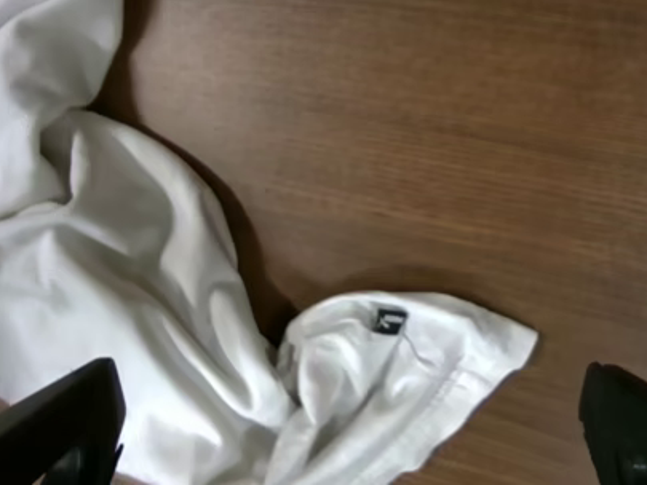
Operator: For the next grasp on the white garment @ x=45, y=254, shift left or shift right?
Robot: Left.
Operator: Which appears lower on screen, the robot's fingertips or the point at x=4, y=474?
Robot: The point at x=4, y=474.
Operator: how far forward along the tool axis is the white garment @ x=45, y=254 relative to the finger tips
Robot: About 15.4 centimeters.
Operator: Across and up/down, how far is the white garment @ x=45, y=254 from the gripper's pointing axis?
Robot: Left 16.3 centimeters, then down 6.5 centimeters.
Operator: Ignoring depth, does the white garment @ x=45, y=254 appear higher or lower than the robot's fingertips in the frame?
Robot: Higher.
